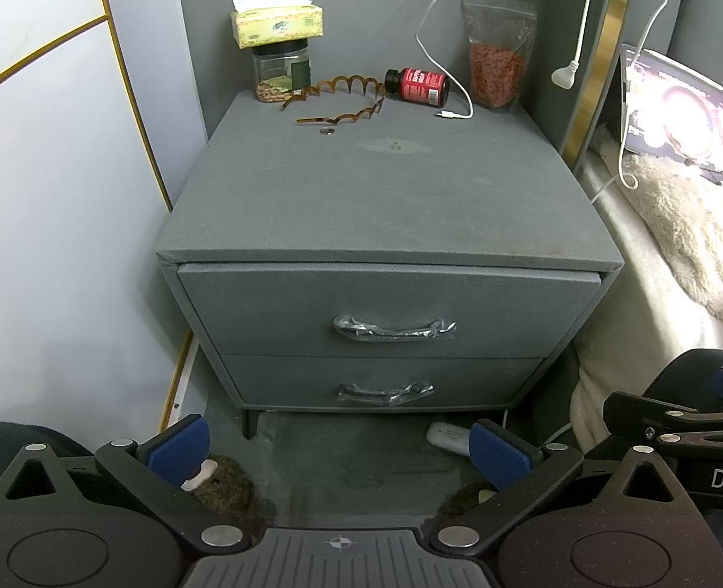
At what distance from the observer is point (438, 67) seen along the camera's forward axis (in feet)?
1.872

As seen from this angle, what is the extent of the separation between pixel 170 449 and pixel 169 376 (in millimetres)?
579

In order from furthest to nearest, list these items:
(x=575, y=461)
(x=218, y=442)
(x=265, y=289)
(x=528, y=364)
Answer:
(x=218, y=442), (x=528, y=364), (x=265, y=289), (x=575, y=461)

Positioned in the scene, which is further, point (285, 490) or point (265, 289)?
point (285, 490)

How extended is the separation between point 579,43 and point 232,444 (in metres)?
0.841

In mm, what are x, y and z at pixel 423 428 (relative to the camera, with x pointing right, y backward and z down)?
(120, -710, 252)

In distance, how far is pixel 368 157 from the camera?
0.427 metres

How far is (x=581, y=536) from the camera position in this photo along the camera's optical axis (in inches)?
1.96

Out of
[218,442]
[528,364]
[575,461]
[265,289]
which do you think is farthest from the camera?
[218,442]

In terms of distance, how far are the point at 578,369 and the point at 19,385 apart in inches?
26.73

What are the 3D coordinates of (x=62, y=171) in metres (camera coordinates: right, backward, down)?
(-0.314, -0.315, -0.138)

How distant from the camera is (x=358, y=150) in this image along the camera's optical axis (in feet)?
1.433

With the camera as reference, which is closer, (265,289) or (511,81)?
(265,289)

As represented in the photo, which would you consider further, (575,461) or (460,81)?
(460,81)

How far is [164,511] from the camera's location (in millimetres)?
58

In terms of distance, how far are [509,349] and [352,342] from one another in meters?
0.193

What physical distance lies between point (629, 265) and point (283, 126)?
46.8 cm

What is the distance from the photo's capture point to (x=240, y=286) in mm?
350

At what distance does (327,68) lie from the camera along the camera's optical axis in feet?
1.884

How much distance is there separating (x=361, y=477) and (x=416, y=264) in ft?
1.540

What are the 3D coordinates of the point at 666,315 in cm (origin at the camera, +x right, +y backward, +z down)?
(33.9, -34.0, 1.6)

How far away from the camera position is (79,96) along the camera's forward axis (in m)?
0.316

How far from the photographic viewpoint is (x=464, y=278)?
350 millimetres
